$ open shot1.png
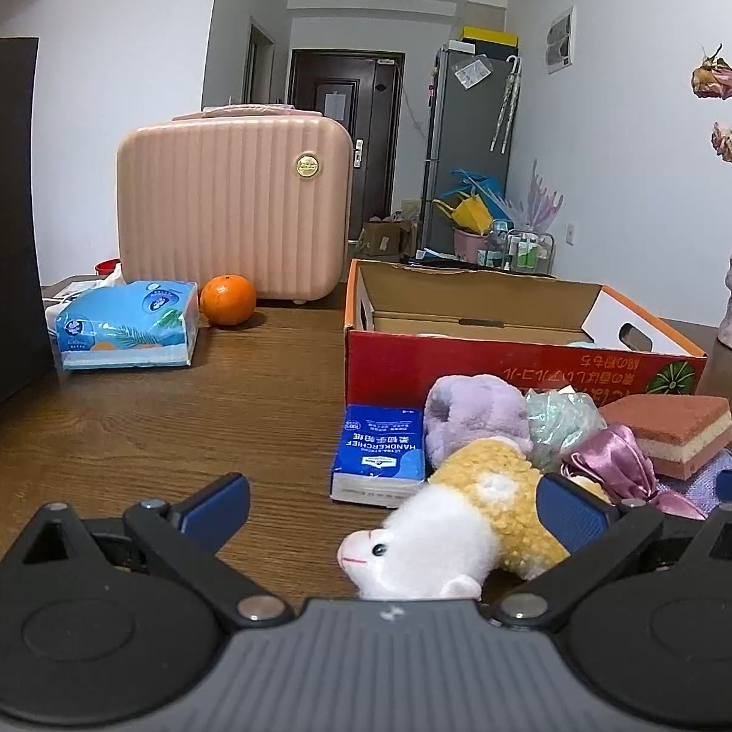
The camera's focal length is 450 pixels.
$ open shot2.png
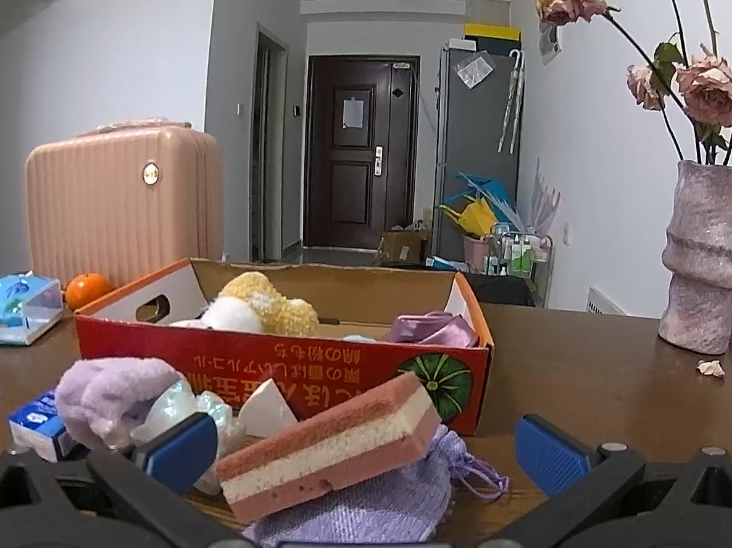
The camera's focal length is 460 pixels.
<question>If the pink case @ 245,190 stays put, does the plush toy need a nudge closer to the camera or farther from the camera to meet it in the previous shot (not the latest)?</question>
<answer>farther</answer>
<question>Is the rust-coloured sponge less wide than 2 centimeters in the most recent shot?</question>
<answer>no</answer>
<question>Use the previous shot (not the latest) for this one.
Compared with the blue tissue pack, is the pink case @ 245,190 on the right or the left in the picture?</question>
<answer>left</answer>
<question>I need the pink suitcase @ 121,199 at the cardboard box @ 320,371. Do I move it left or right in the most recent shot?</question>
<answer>right</answer>
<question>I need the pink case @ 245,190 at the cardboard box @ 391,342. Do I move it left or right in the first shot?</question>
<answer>right</answer>
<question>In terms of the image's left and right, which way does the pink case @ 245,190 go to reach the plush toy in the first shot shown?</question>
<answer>right</answer>
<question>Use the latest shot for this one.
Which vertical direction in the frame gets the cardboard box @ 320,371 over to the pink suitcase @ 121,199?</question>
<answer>up</answer>
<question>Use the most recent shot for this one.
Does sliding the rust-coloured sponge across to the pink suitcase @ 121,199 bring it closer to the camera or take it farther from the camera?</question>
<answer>farther</answer>
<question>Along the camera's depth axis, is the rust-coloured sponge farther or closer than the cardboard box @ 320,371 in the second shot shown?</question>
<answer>closer</answer>
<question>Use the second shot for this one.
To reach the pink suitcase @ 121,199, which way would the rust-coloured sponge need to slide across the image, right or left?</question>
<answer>left</answer>
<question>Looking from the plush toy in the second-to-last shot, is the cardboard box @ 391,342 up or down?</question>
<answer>up</answer>
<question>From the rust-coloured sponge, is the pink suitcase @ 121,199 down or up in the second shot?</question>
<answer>up</answer>
